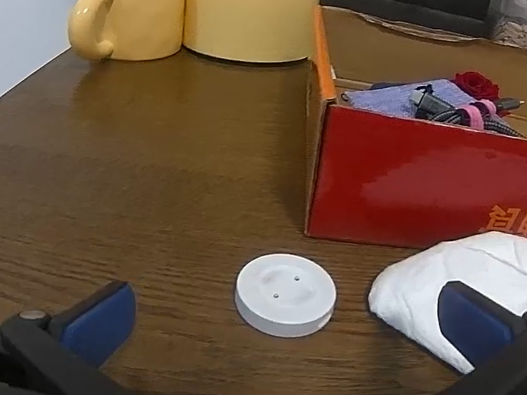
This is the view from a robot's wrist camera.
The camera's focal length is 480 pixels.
Q1. How far does the white round disc at pixel column 284, row 293 lie from the point of view of this shot? Give it in cm. Return JSON.
A1. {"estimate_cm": 18.4}

Q2. How far does the lilac cloth pouch at pixel column 387, row 97 lie from the point of view of this shot? Give it in cm. Return JSON.
A2. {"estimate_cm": 31.8}

Q3. How far does the orange-edged box at pixel column 390, row 181 lie from the point of view of this shot? Give it in cm. Return JSON.
A3. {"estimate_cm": 20.9}

